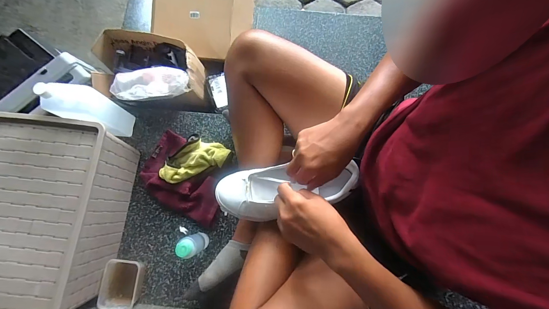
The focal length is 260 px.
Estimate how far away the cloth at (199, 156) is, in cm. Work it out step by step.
Opposite edges: (158, 175), (230, 150)
Physical size ~ 19.9 cm
Apparent size = sqrt((230 - 158)**2 + (175 - 150)**2) = 76 px
Distance = focal length * physical size / apparent size = 260 * 19.9 / 76 = 68.1 cm
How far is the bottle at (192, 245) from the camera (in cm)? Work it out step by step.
Opposite edges: (175, 253), (208, 237)
Physical size ~ 8.7 cm
Apparent size = sqrt((208 - 175)**2 + (253 - 237)**2) = 37 px
Distance = focal length * physical size / apparent size = 260 * 8.7 / 37 = 61.1 cm
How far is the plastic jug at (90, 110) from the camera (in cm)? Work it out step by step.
Opposite edges: (33, 87), (134, 122)
Physical size ~ 25.6 cm
Apparent size = sqrt((134 - 33)**2 + (122 - 87)**2) = 107 px
Distance = focal length * physical size / apparent size = 260 * 25.6 / 107 = 62.2 cm
